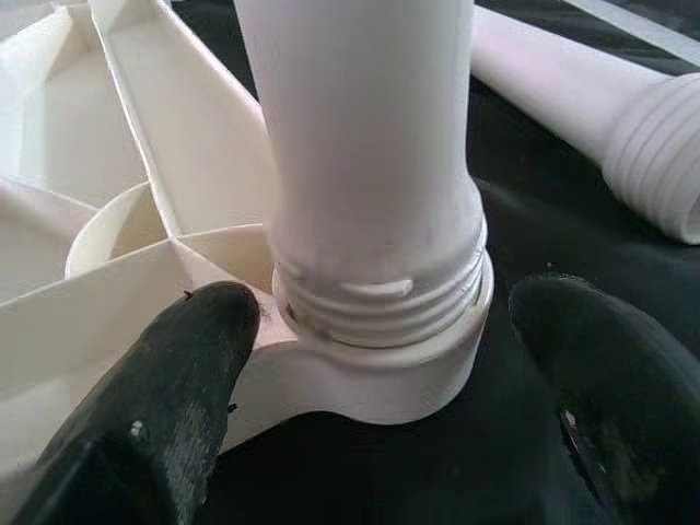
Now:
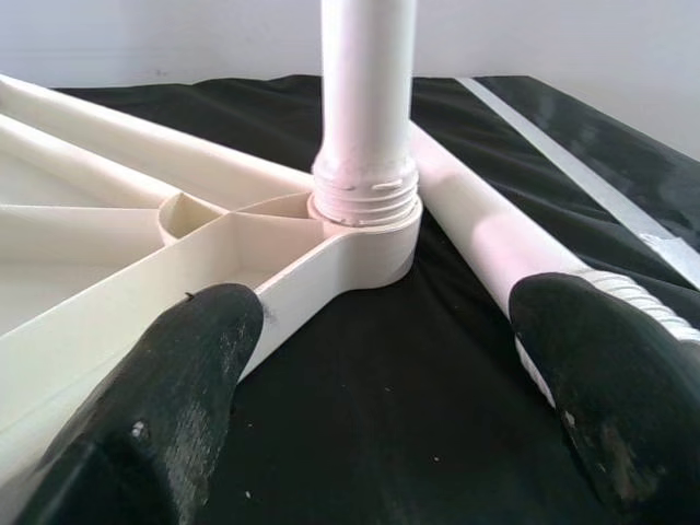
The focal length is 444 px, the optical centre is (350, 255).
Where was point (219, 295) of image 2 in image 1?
on the gripper
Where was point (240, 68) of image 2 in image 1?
out of view
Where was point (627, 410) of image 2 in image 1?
on the gripper
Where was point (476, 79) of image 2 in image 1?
out of view
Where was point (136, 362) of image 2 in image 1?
on the gripper
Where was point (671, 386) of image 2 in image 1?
on the gripper
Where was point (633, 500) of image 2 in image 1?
on the gripper
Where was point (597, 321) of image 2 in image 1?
on the gripper
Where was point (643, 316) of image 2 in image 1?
on the gripper
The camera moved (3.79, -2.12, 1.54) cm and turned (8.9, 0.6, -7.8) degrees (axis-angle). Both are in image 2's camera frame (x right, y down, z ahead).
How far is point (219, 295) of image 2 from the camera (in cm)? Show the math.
Match in image 1: it moves with the camera, so can't triangulate
Depth by eye ≈ 8.9 cm
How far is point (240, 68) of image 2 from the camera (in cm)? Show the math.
Match in image 1: out of view, so can't triangulate
Depth by eye ≈ 47.6 cm
